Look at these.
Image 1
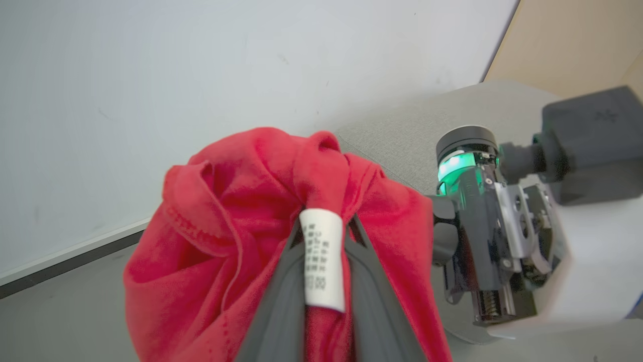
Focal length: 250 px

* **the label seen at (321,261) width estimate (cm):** 1.1
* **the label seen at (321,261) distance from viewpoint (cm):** 7.4
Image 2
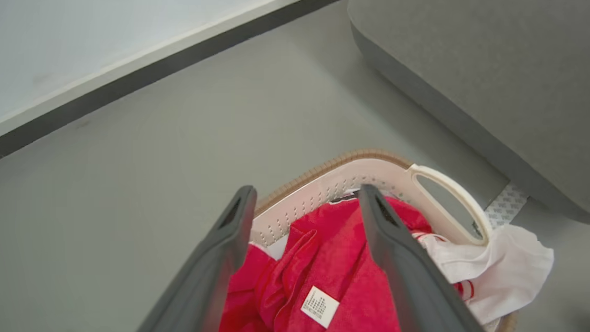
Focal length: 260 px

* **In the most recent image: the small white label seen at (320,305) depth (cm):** 25.8
